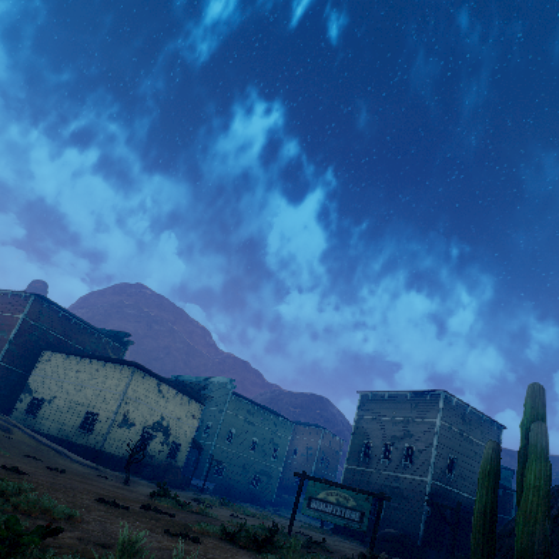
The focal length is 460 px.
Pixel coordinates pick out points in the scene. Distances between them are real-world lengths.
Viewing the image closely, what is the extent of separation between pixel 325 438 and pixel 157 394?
4320 cm

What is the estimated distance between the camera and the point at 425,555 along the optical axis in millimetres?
26362

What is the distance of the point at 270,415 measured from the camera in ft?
188

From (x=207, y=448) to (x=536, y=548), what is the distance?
49.0m

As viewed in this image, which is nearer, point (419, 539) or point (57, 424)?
point (419, 539)

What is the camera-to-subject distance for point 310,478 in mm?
15745

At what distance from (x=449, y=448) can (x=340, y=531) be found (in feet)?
33.6

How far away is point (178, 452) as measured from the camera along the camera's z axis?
38.1m

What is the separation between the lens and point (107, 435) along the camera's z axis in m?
31.1

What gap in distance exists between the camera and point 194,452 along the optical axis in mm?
52090

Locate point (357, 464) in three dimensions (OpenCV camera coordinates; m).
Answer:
(6.02, 14.53, 34.10)

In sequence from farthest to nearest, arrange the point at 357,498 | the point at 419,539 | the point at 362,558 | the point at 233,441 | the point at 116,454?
1. the point at 233,441
2. the point at 116,454
3. the point at 419,539
4. the point at 357,498
5. the point at 362,558

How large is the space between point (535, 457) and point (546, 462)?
7.1 inches

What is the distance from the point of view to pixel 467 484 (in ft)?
101

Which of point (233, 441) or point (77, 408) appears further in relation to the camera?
point (233, 441)

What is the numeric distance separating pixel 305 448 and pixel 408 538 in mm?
48455

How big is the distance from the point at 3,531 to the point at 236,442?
172ft

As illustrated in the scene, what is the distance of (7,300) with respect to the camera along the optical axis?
3959cm

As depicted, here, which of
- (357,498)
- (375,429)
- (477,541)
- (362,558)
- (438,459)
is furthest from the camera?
(375,429)

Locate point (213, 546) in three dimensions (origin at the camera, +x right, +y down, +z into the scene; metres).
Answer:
(-1.21, 4.94, 7.99)

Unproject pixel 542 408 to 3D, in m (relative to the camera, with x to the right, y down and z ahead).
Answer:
(4.60, 2.31, 7.71)

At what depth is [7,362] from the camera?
36.7 m

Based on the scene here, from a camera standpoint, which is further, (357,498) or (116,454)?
(116,454)
